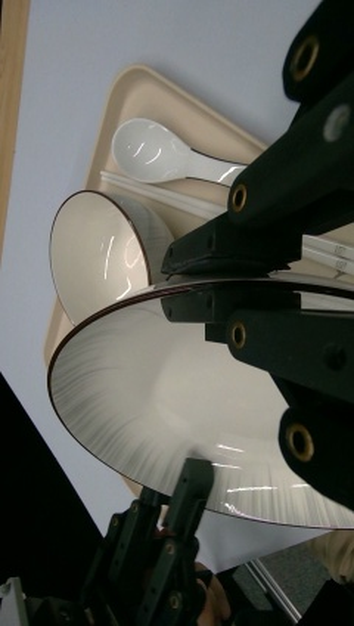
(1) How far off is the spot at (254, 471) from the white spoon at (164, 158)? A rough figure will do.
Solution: About 225 mm
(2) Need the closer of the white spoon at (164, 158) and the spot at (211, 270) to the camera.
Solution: The spot at (211, 270)
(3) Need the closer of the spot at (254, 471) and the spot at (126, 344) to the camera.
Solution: The spot at (126, 344)
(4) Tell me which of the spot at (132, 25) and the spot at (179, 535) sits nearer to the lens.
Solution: The spot at (179, 535)
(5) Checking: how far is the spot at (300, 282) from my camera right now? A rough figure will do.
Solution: About 79 mm
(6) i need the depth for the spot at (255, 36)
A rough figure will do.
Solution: About 185 mm
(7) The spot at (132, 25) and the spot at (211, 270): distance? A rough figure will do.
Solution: About 248 mm
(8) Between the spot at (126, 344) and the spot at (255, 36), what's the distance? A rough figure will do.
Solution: About 193 mm
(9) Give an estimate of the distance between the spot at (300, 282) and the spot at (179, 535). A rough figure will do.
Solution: About 188 mm
